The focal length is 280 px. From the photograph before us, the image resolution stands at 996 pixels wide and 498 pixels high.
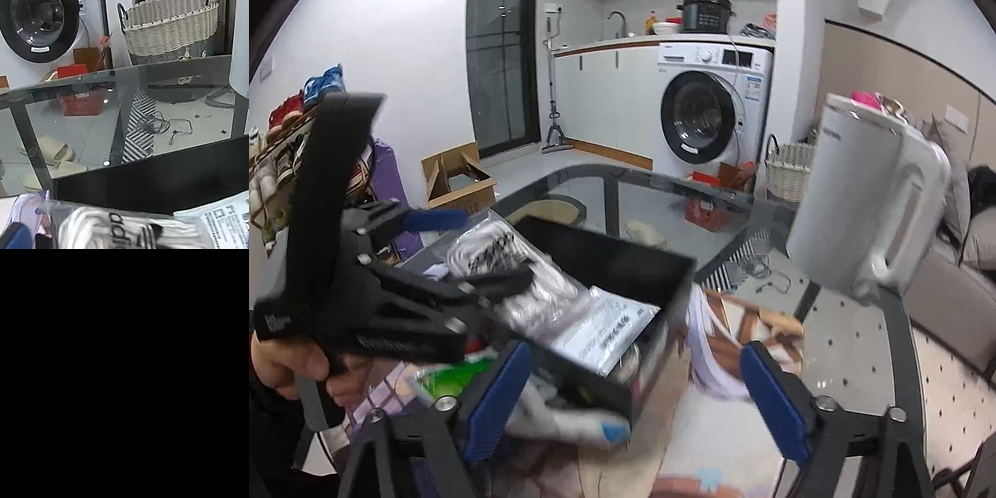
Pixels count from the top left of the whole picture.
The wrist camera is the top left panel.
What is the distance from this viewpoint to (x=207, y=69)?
513mm

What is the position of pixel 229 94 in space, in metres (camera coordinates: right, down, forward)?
(0.176, -0.054, 0.438)

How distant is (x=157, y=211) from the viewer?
0.218 metres

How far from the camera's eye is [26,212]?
25.5 cm

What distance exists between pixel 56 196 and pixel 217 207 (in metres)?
0.125

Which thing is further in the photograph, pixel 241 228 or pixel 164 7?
pixel 164 7

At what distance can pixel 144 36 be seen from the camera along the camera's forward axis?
1.047 meters

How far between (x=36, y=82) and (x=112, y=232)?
1.458m

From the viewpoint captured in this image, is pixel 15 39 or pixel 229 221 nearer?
pixel 229 221

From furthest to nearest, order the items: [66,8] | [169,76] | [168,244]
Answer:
[66,8] > [169,76] > [168,244]

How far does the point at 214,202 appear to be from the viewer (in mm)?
212

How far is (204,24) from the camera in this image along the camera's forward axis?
107.8 cm

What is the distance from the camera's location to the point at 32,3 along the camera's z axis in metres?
1.312

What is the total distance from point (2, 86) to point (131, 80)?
140.0 centimetres

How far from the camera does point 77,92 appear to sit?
51.1cm

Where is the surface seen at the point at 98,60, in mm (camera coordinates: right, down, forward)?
(-125, -312, 1298)

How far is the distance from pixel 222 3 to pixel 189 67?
99.4cm
